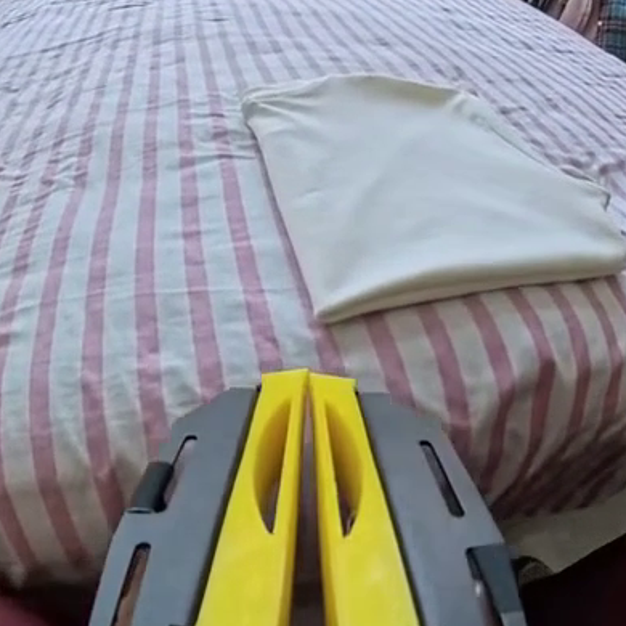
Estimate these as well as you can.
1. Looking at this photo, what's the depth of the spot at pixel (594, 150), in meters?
About 0.658 m.
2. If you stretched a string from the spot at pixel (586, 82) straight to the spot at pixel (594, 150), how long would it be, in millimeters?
About 382 mm.
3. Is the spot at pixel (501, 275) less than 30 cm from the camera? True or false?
False.
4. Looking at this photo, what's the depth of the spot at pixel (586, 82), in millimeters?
About 880 mm.
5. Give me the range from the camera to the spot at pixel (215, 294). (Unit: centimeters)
About 39.1 cm.
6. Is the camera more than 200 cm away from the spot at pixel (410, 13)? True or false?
False.
